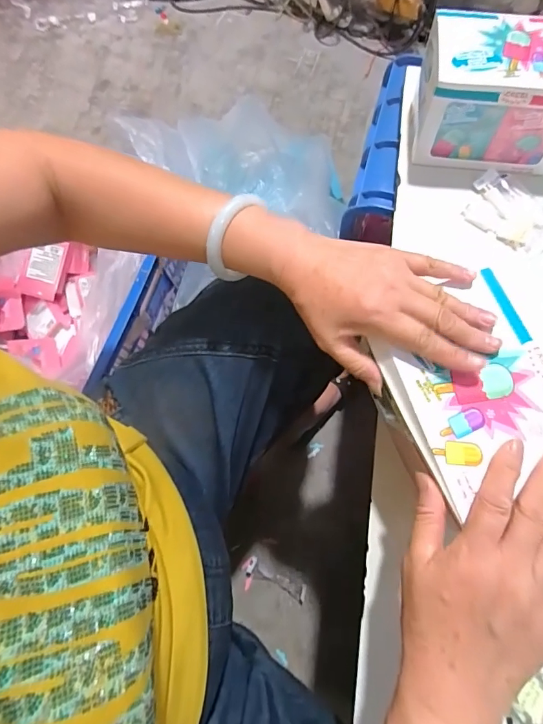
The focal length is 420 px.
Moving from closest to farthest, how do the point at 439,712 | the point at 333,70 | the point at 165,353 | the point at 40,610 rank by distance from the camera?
the point at 40,610, the point at 439,712, the point at 165,353, the point at 333,70

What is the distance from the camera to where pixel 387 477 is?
1.355ft

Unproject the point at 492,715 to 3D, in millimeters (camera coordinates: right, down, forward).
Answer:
(125, 193, 258)

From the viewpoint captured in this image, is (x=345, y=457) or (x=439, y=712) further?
(x=345, y=457)

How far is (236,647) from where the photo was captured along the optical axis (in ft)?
1.648

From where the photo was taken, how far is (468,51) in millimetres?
387

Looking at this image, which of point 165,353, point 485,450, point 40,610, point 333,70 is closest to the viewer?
point 40,610

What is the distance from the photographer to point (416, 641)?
27.2 centimetres

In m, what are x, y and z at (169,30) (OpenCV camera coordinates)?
(-0.303, -0.987, 1.154)

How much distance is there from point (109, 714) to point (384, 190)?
0.522 metres

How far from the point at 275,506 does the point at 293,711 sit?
365 millimetres

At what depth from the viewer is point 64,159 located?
0.304 meters

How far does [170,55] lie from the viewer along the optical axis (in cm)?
114.4

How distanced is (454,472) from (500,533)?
0.141ft

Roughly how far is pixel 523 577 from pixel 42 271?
3.050ft

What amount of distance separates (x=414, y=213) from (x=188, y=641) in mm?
475

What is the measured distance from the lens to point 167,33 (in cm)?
115.5

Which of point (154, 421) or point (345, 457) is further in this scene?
point (345, 457)

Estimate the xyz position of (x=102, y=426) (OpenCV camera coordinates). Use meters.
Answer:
(-0.101, 0.036, 0.280)

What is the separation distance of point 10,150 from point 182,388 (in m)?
0.243

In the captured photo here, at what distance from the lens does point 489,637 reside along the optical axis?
25.6 cm

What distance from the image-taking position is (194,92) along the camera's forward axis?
109.1 centimetres
